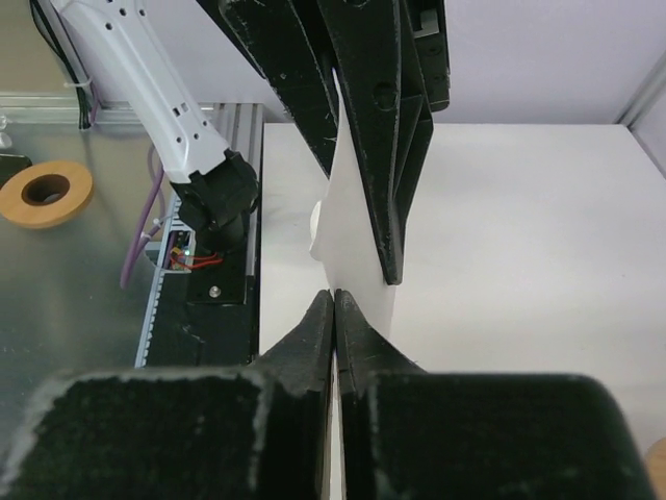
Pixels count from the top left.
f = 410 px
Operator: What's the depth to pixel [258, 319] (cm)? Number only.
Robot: 51.9
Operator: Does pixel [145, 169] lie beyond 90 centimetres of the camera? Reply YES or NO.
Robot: NO
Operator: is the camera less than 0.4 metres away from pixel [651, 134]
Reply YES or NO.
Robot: NO
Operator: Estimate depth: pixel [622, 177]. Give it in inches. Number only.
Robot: 27.7
